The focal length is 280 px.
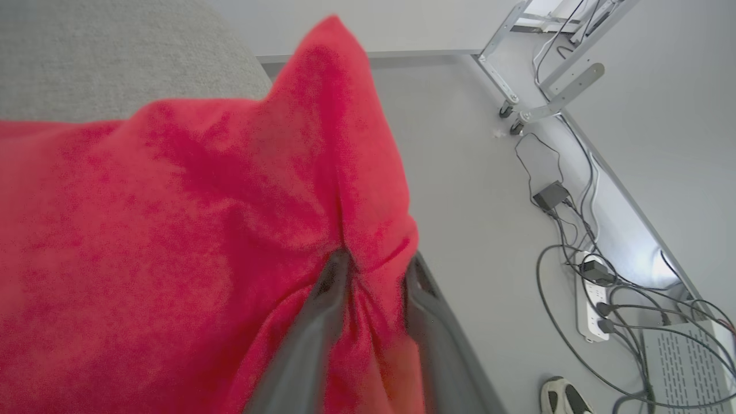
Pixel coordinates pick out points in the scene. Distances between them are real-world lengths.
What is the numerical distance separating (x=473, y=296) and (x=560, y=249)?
1.097ft

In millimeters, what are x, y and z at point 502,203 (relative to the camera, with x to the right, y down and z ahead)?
(368, -8, 770)

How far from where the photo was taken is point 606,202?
913 millimetres

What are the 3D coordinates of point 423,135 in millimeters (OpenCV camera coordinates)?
(155, -192, 780)

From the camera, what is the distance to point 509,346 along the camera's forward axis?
23.81 inches

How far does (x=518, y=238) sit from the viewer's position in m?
0.736

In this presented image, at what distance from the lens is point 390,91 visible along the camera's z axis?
81.4cm

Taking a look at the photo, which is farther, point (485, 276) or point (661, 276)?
point (661, 276)

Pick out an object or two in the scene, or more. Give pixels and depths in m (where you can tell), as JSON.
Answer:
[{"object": "floor", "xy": [460, 173], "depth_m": 0.766}, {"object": "power strip", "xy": [595, 299], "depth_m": 0.711}, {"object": "garment", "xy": [173, 230]}, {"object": "shoe", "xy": [560, 397], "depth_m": 0.558}]

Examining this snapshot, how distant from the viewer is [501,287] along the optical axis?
2.159 ft

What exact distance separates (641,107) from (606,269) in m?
0.419

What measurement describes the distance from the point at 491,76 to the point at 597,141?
370 millimetres

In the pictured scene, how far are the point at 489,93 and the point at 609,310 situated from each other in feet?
2.386

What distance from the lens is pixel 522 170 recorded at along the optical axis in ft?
2.783

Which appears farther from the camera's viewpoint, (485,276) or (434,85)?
(434,85)

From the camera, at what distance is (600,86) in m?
0.760

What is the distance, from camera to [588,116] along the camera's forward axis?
0.804 m
